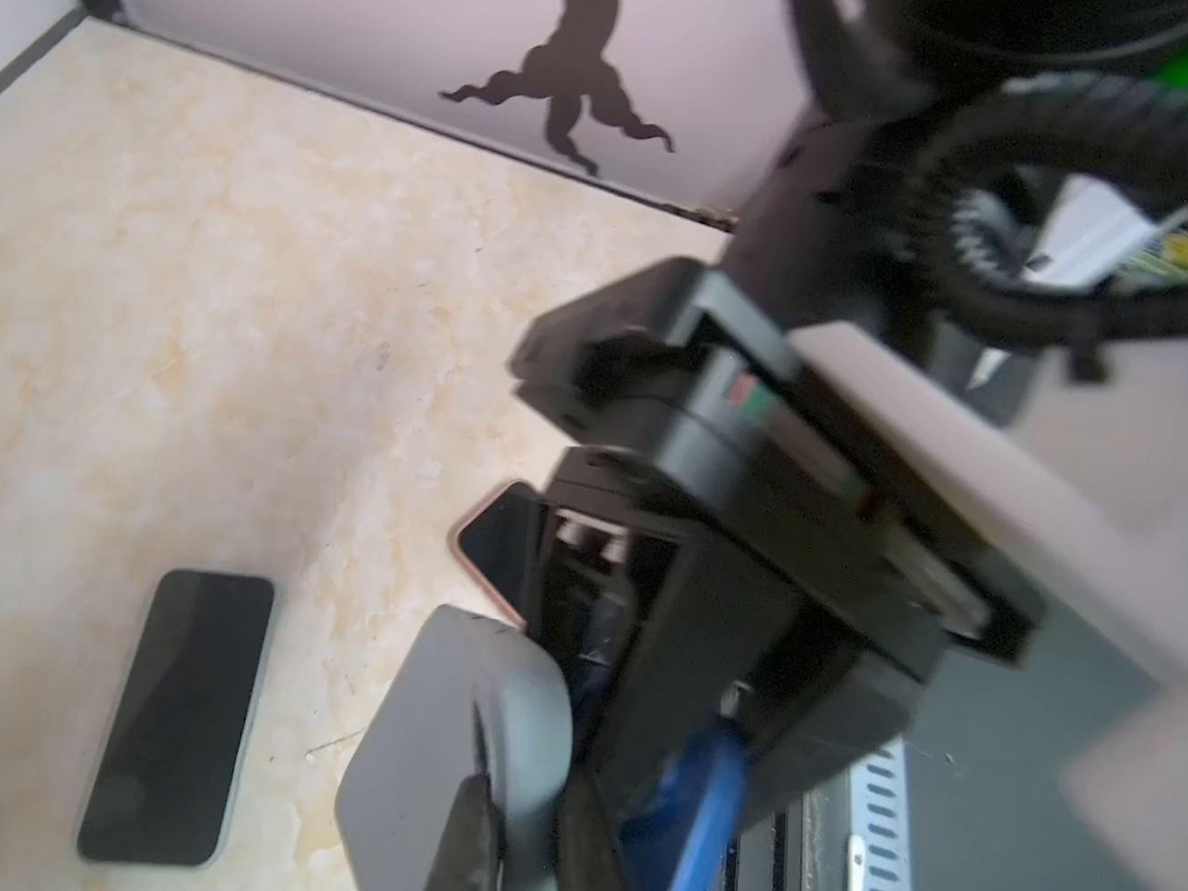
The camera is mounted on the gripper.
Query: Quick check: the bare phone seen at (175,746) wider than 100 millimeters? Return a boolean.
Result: false
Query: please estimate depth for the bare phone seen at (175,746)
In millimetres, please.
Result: 338
